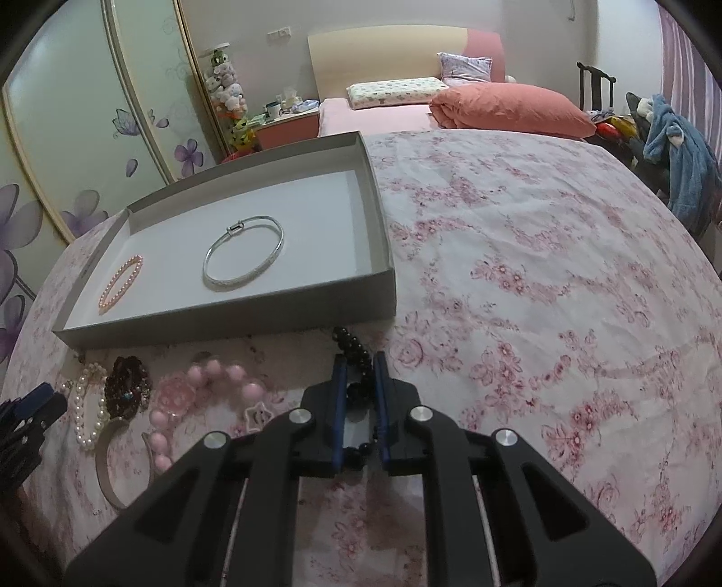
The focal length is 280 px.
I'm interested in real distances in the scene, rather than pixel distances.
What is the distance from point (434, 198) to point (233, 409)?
0.682ft

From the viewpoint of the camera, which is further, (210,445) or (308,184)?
(308,184)

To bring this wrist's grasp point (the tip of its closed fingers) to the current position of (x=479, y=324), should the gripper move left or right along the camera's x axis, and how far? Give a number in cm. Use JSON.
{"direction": "right", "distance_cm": 6.1}

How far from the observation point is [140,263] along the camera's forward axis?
0.220m

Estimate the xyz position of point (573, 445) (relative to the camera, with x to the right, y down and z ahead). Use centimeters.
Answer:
(10.0, 7.0, 8.6)

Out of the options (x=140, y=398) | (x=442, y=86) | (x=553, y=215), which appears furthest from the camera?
(x=442, y=86)

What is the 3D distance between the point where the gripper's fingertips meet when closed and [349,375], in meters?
0.011

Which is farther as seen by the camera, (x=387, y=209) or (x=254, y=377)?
(x=387, y=209)

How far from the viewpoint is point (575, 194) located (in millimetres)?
202

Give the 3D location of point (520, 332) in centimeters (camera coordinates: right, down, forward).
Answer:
(8.5, 2.0, 12.9)

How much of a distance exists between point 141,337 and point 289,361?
0.372 ft

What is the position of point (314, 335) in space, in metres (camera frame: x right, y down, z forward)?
(-0.025, 0.022, 0.147)

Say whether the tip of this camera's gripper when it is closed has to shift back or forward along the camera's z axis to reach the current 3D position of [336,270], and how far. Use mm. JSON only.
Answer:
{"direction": "forward", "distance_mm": 44}

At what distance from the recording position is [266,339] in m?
0.149

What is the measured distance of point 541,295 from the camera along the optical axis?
0.141m

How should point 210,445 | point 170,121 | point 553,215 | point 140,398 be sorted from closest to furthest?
1. point 210,445
2. point 140,398
3. point 553,215
4. point 170,121

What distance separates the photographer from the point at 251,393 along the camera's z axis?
0.119m

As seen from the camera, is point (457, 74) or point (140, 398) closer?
point (140, 398)

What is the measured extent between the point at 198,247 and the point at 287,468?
22.4cm

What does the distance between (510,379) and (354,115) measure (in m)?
1.630

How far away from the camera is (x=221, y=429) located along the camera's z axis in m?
0.118

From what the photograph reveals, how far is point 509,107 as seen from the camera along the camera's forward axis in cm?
79.2

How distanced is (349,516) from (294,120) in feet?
6.570

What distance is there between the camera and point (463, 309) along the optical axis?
5.65 inches

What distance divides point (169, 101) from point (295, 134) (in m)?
0.943

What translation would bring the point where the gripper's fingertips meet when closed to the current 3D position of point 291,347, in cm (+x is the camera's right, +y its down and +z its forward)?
(-3.8, -0.9, 1.5)

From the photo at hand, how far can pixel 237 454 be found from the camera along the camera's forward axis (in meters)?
0.060
